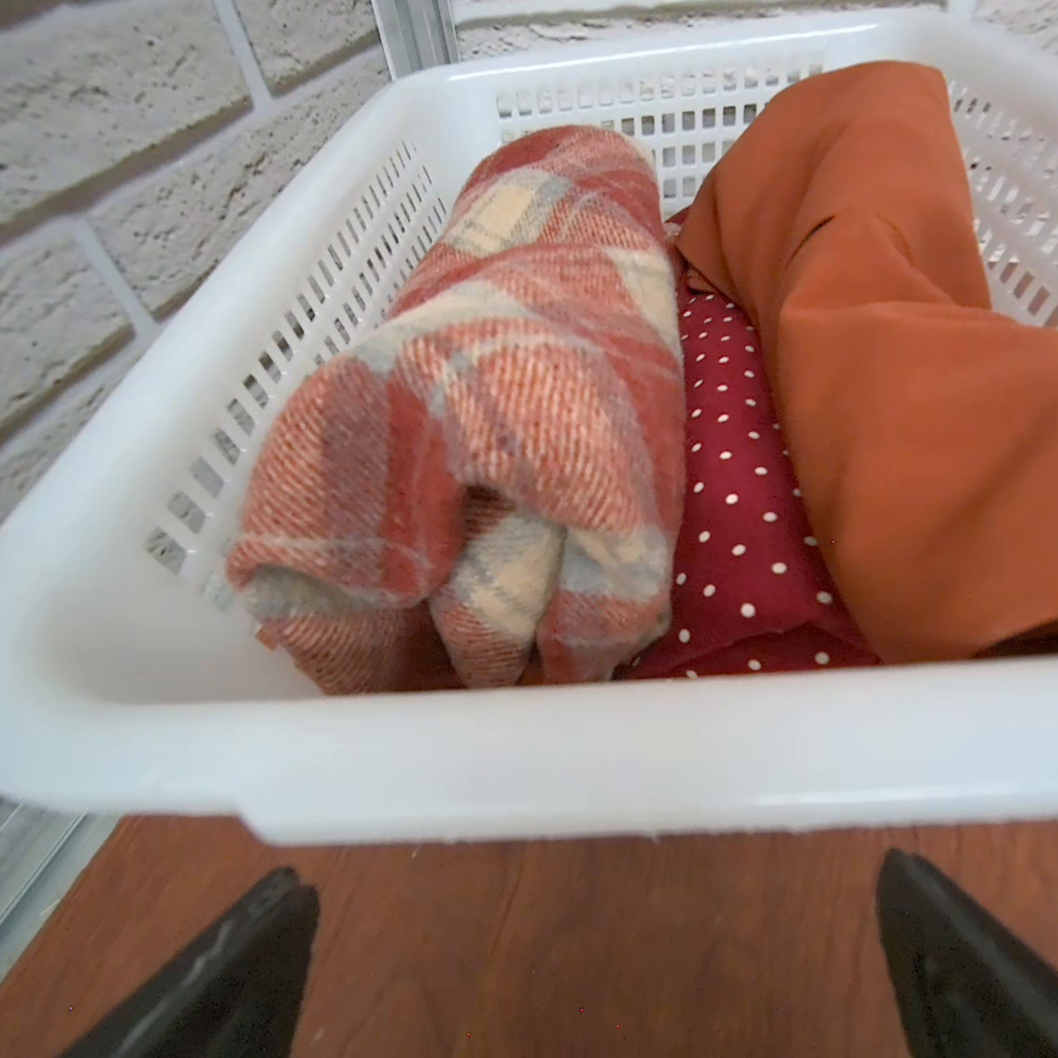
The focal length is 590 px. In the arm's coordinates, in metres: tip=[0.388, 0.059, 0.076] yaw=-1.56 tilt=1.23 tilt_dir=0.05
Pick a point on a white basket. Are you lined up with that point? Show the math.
White basket: at (595, 761)
Where the gripper would land if lowered vertically: (604, 879)
Offset right in the image ≈ 0.001 m
Offset up in the image ≈ 0.007 m
Image right, in the arm's axes = (cos(yaw), sin(yaw)) = (cos(-1.56), sin(-1.56)) = (0.011, -1.000)
Image up, in the arm's axes = (-sin(yaw), cos(yaw)) = (1.000, 0.011)
Move = offset right · image right + offset up · image up = 0.001 · (0.011, -1.000) + 0.007 · (1.000, 0.011) = (0.007, -0.001) m
New position = tip + move = (0.388, 0.059) + (0.007, -0.001) = (0.395, 0.058) m
Length of the move = √(0.007² + (-0.001)²) = 0.007 m
Lined up (within 0.02 m)? 0.007 < 0.02, so yes
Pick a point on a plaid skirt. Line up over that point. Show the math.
Plaid skirt: at (502, 413)
Where the gripper would land if lowered vertically: (604, 879)
Offset right in the image ≈ -0.014 m
Offset up in the image ≈ 0.061 m
Image right, in the arm's axes = (cos(yaw), sin(yaw)) = (cos(-1.56), sin(-1.56)) = (0.011, -1.000)
Image up, in the arm's axes = (-sin(yaw), cos(yaw)) = (1.000, 0.011)
Move = offset right · image right + offset up · image up = -0.014 · (0.011, -1.000) + 0.061 · (1.000, 0.011) = (0.061, 0.015) m
New position = tip + move = (0.388, 0.059) + (0.061, 0.015) = (0.449, 0.074) m
Length of the move = √(0.061² + 0.015²) = 0.063 m
Lined up before the move (within 0.02 m)? 0.063 ≥ 0.02, so no
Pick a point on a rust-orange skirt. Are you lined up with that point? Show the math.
Rust-orange skirt: at (1007, 413)
Where the gripper would land if lowered vertically: (604, 879)
Offset right in the image ≈ 0.082 m
Offset up in the image ≈ 0.066 m
Image right, in the arm's axes = (cos(yaw), sin(yaw)) = (cos(-1.56), sin(-1.56)) = (0.011, -1.000)
Image up, in the arm's axes = (-sin(yaw), cos(yaw)) = (1.000, 0.011)
Move = offset right · image right + offset up · image up = 0.082 · (0.011, -1.000) + 0.066 · (1.000, 0.011) = (0.067, -0.081) m
New position = tip + move = (0.388, 0.059) + (0.067, -0.081) = (0.455, -0.022) m
Length of the move = √(0.067² + (-0.081)²) = 0.105 m
Lined up (within 0.02 m)? 0.105 ≥ 0.02, so no
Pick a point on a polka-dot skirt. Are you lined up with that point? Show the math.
Polka-dot skirt: at (732, 478)
Where the gripper would land if lowered vertically: (604, 879)
Offset right in the image ≈ 0.036 m
Offset up in the image ≈ 0.100 m
Image right, in the arm's axes = (cos(yaw), sin(yaw)) = (cos(-1.56), sin(-1.56)) = (0.011, -1.000)
Image up, in the arm's axes = (-sin(yaw), cos(yaw)) = (1.000, 0.011)
Move = offset right · image right + offset up · image up = 0.036 · (0.011, -1.000) + 0.100 · (1.000, 0.011) = (0.100, -0.035) m
New position = tip + move = (0.388, 0.059) + (0.100, -0.035) = (0.488, 0.024) m
Length of the move = √(0.100² + (-0.035)²) = 0.106 m
Lined up (within 0.02 m)? 0.106 ≥ 0.02, so no
